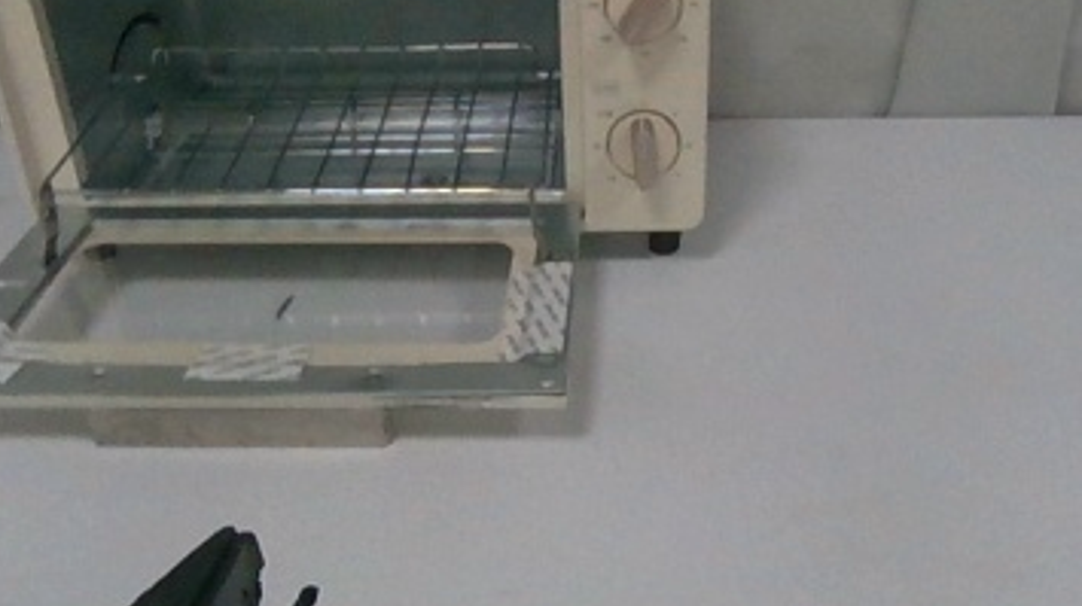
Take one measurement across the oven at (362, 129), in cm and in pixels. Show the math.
Physical size ≈ 34.7 cm
Opposite edges: (4, 129), (702, 129)
Size in the image = 702 - 4 = 698 px
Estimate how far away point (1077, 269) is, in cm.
68.7
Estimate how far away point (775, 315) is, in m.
0.639
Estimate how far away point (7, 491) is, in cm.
51.6
